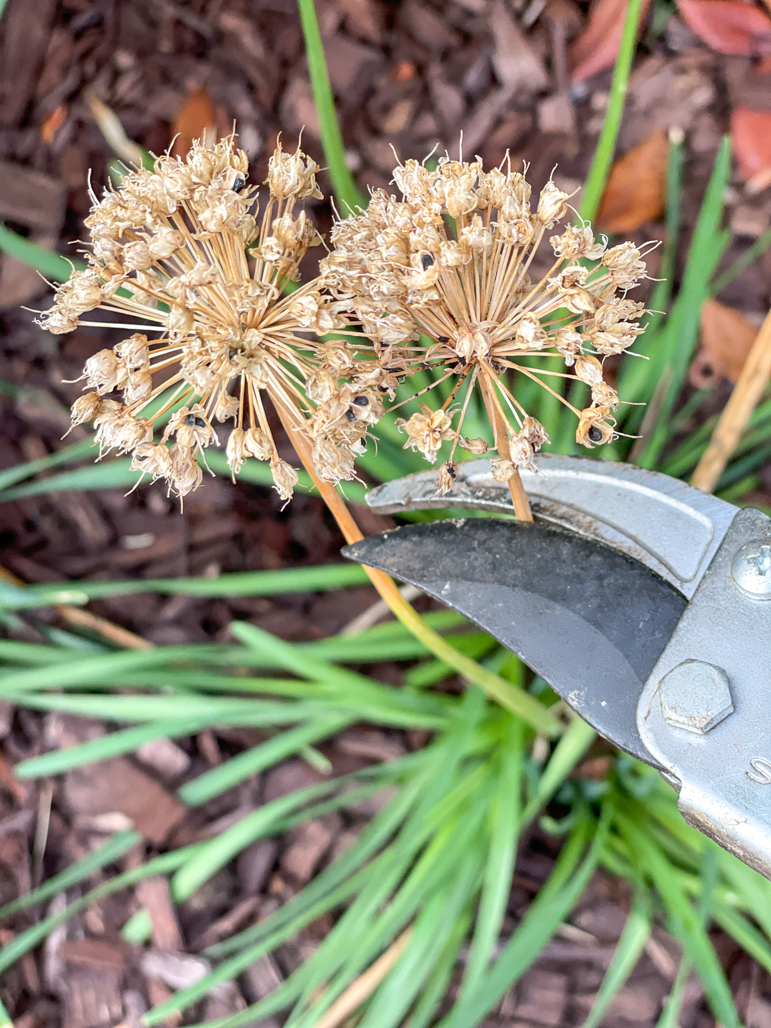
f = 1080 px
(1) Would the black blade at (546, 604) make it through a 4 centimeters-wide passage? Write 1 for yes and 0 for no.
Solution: 1
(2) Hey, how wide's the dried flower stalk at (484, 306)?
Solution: 4.8 centimeters
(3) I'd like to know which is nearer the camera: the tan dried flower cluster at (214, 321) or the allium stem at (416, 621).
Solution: The tan dried flower cluster
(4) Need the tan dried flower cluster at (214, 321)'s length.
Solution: 5.2 centimeters
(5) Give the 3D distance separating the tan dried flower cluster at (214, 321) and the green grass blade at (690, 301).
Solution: 12.6 centimeters
